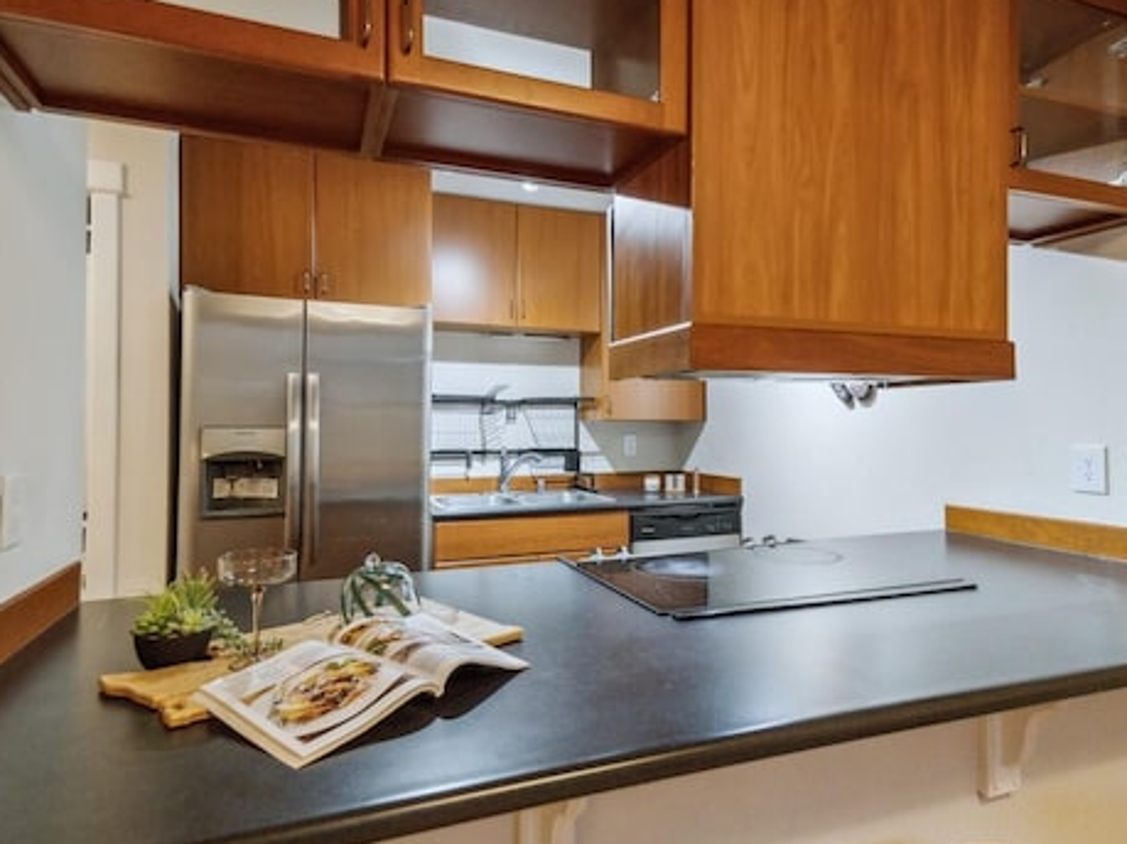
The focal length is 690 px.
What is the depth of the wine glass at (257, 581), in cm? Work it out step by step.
Opposite edges: (293, 550), (249, 658)
Real size ≈ 18.2 cm
Size in the image = sqrt((293 - 249)^2 + (658 - 550)^2) = 117 px
Depth = focal length * real size / size in the image = 690 * 18.2 / 117 = 107.3 cm
